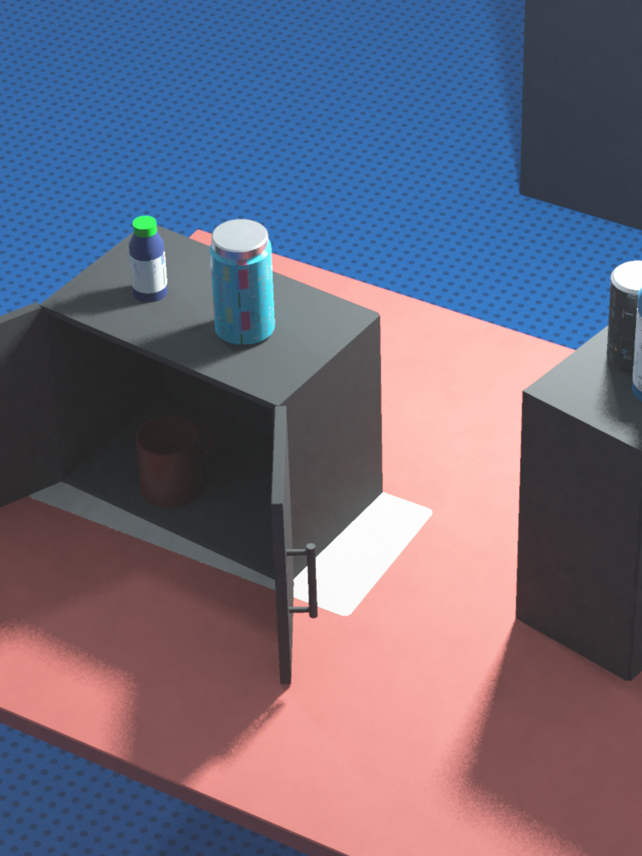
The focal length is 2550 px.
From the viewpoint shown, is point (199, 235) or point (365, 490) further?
point (199, 235)

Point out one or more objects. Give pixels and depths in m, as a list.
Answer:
- bottle [147, 261]: 3.287 m

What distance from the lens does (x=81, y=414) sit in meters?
3.488

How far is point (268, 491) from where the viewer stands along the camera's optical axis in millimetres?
3477

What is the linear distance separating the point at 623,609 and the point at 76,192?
7.866 ft

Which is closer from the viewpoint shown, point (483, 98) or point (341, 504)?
point (341, 504)

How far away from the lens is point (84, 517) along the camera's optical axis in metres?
3.462

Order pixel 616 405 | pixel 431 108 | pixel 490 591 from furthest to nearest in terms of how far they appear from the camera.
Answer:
1. pixel 431 108
2. pixel 490 591
3. pixel 616 405

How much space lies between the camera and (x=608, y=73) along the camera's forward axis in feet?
16.087

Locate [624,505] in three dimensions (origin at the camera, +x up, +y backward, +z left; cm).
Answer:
(-9.2, -302.7, -36.0)

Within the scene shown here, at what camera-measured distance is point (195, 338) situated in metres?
3.265

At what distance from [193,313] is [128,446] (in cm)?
32.4

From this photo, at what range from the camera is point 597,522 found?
10.097ft

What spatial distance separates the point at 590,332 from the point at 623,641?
173.7cm

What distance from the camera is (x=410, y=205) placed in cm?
517.7

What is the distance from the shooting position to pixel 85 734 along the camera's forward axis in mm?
3146

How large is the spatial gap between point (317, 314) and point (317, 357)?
0.296 feet

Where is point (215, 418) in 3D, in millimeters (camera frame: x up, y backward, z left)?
(14, -3604, 150)
